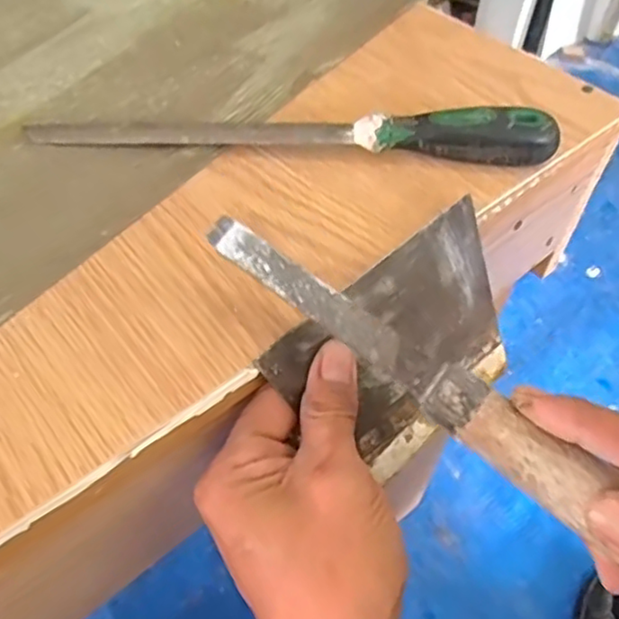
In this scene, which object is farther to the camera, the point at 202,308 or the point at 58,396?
the point at 202,308

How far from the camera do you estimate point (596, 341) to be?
1.080 m

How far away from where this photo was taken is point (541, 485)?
24.5cm

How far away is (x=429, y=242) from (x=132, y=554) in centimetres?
21.3

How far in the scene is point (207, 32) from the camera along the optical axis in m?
0.464

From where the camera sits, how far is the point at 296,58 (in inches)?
17.60

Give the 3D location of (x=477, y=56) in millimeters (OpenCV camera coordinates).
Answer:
(120, -181, 463)

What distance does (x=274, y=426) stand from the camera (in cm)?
28.1

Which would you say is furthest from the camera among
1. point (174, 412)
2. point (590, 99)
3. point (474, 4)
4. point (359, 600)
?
point (474, 4)

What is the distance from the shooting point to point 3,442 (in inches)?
9.89

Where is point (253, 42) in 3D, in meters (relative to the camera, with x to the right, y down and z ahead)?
(-0.040, -0.188, 0.455)

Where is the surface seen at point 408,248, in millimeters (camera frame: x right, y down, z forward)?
(50, -31, 325)

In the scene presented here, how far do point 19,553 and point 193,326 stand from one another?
11.3 cm

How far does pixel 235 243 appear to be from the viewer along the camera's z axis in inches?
10.96

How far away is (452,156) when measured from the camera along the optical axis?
1.214 ft

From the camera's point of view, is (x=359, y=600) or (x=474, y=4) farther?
(x=474, y=4)

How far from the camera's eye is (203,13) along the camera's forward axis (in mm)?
481

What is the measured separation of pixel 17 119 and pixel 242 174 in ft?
0.468

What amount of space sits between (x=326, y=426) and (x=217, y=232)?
96mm

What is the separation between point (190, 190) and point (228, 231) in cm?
8.5

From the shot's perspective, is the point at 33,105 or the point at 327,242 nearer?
the point at 327,242

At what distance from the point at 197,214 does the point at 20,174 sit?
10.2 cm

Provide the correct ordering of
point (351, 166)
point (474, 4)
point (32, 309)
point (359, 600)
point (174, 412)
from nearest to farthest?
point (359, 600)
point (174, 412)
point (32, 309)
point (351, 166)
point (474, 4)
